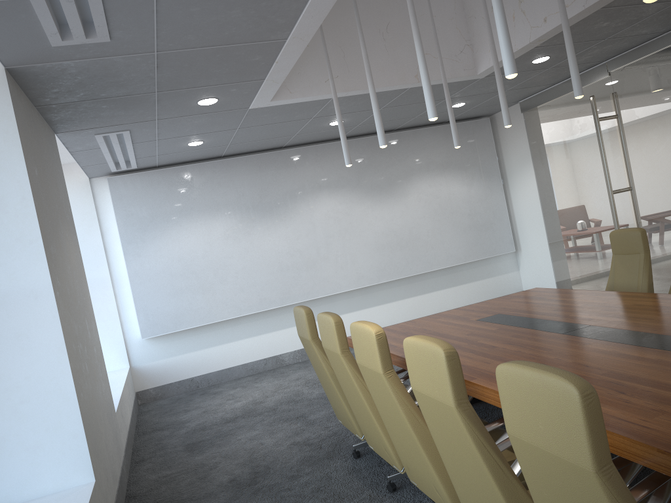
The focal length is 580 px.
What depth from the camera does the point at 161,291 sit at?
8.78m

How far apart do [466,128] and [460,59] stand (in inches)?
137

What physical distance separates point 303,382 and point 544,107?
18.7 feet

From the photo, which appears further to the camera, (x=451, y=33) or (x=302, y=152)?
(x=302, y=152)

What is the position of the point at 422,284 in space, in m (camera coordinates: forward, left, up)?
(10.26, -1.53, -0.58)

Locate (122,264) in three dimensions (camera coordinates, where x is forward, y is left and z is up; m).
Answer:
(8.82, 3.23, -0.20)

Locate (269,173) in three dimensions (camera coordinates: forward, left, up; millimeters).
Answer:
(9310, 1055, 1255)

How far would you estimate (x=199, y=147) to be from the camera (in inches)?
319

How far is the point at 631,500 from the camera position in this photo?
1.65 metres

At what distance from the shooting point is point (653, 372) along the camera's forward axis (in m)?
3.05

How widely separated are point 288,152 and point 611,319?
6160mm

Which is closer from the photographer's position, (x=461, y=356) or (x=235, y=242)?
(x=461, y=356)

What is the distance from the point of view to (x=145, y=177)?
345 inches

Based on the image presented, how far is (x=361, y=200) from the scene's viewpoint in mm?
9750

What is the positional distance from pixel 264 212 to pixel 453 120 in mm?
3758

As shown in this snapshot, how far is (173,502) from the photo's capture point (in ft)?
16.1

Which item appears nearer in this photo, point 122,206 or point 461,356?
point 461,356

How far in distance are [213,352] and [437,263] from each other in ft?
13.3

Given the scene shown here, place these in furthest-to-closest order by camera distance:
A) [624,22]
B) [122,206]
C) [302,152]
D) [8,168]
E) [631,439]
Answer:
[302,152] > [122,206] > [624,22] > [8,168] > [631,439]

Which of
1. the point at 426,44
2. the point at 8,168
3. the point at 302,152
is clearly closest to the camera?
the point at 8,168

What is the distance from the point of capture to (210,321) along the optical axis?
897cm

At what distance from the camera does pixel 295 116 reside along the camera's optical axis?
24.2 feet

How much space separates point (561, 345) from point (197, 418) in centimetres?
500
